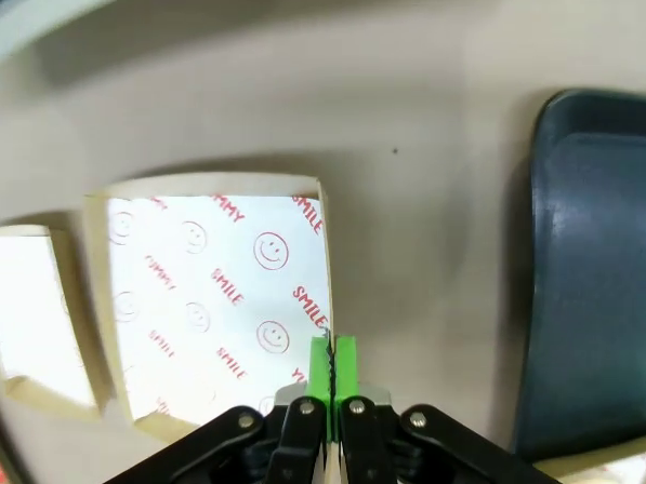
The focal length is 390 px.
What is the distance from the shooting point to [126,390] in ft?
0.75

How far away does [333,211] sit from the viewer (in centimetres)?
20.0

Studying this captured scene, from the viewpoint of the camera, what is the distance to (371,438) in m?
0.09

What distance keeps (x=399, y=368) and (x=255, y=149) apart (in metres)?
0.14

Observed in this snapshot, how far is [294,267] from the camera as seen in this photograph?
18.4 cm

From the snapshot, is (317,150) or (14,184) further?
(14,184)

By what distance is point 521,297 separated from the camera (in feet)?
0.64

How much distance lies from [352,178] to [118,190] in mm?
133

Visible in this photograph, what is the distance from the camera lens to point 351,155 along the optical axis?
0.632 ft

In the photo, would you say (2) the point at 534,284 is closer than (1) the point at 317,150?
Yes

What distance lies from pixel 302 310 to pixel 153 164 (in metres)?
0.12

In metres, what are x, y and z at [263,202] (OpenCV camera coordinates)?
(-0.028, -0.018, 0.180)

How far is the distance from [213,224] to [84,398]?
19.8cm

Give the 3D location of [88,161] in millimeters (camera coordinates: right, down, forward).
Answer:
(-150, -52, 216)

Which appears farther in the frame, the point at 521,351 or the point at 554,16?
the point at 521,351

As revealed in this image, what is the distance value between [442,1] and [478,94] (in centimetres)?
5.3

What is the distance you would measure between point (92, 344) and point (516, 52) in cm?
31.6

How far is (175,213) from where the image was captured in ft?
0.63

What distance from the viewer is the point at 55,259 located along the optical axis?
0.675ft

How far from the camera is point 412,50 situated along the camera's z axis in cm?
17.7

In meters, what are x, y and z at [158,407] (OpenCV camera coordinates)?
(-0.108, 0.108, 0.225)
